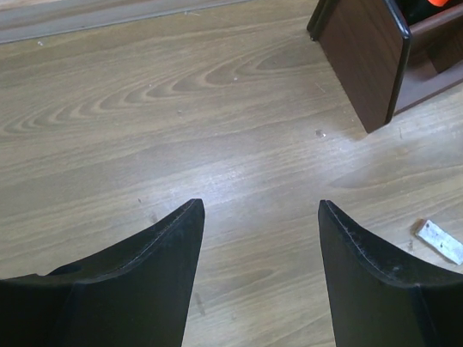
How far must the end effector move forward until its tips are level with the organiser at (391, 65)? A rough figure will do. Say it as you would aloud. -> Fifteen centimetres.
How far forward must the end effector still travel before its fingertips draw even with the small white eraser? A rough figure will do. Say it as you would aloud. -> Nine centimetres.
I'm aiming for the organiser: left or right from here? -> Right.
